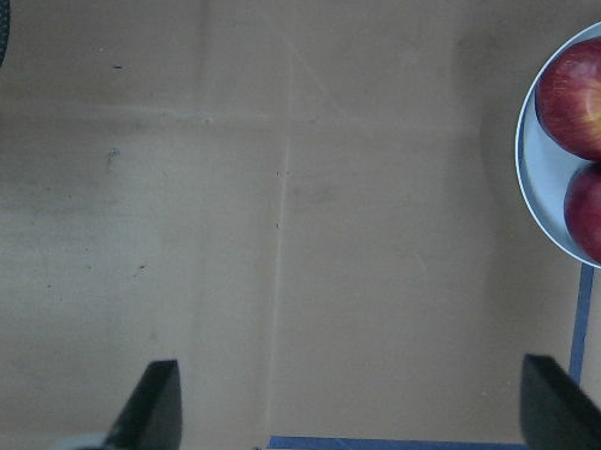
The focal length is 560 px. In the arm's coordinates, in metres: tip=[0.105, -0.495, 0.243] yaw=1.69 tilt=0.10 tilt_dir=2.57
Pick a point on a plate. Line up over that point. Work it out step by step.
Plate: at (531, 181)
Where the gripper would land: (305, 240)
Offset right in the image ≈ 0.164 m
Offset up in the image ≈ 0.041 m
Image right, in the arm's axes = (cos(yaw), sin(yaw)) = (cos(1.69), sin(1.69)) = (-0.119, 0.993)
Image up, in the arm's axes = (-sin(yaw), cos(yaw)) = (-0.993, -0.119)
Move = offset right × image right + offset up × image up = 0.164 × (-0.119, 0.993) + 0.041 × (-0.993, -0.119) = (-0.060, 0.158) m
Goal = tip + move = (0.105, -0.495) + (-0.060, 0.158) = (0.045, -0.337) m
Length of the move = √((-0.060)² + 0.158²) = 0.169 m
Lined up to begin with (within 0.02 m)? 0.169 ≥ 0.02, so no
